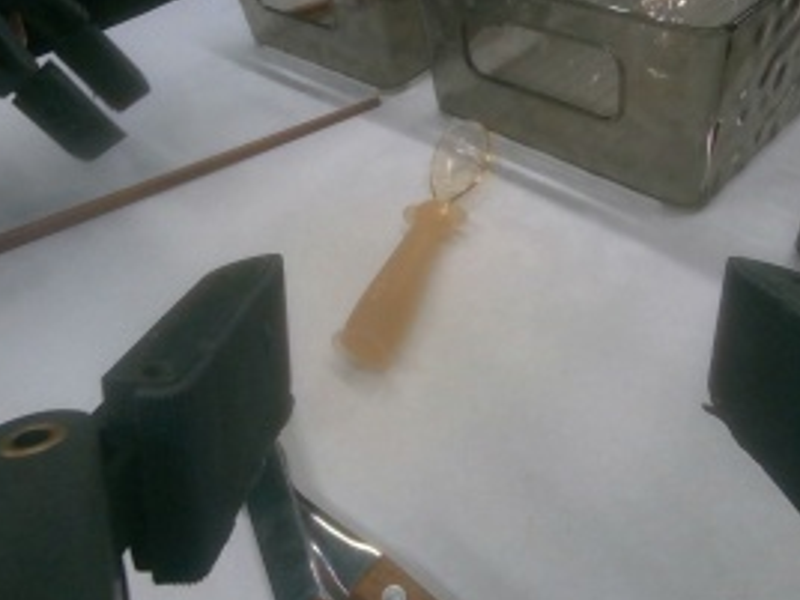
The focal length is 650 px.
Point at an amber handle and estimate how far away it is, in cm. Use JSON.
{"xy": [383, 317], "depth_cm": 22.7}
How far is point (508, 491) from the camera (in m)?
0.185
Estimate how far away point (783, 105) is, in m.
0.267
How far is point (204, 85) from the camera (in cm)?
40.8
